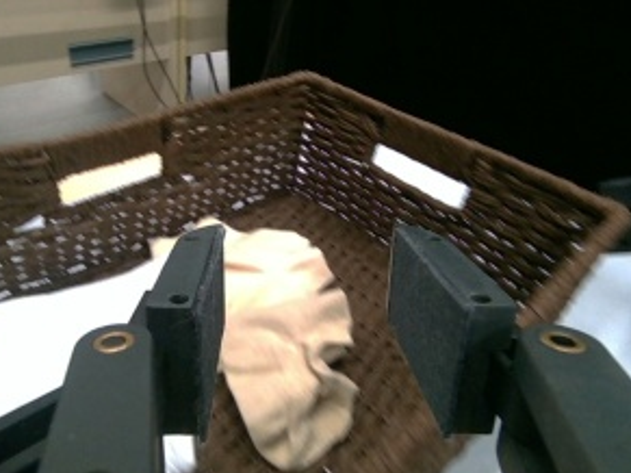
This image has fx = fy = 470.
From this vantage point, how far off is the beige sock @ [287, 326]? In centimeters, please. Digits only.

28.8

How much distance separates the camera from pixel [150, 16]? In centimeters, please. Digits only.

146.2

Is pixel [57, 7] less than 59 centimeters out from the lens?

no

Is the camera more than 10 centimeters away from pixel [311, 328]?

yes

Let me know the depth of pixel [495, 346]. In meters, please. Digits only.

0.078

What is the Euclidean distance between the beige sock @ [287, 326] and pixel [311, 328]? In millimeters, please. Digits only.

15

